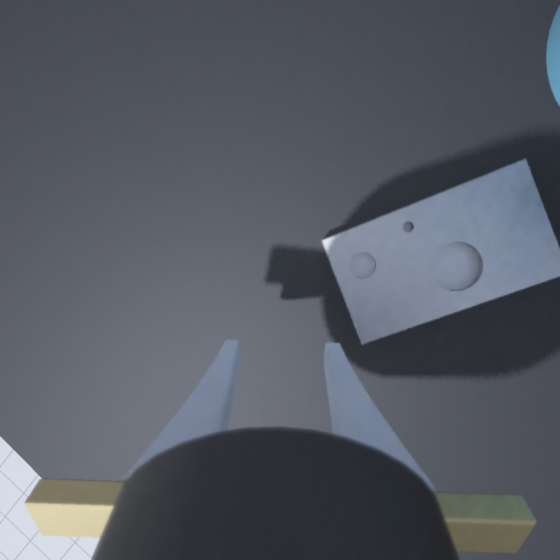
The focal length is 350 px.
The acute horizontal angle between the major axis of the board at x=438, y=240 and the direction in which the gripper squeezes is 23 deg.
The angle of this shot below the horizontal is 81 deg.
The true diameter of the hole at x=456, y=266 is 20mm.
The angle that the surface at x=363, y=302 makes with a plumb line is 90 deg.
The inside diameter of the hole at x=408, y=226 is 4mm.
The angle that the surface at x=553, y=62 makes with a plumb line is 4 deg.
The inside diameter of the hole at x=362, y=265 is 11mm.
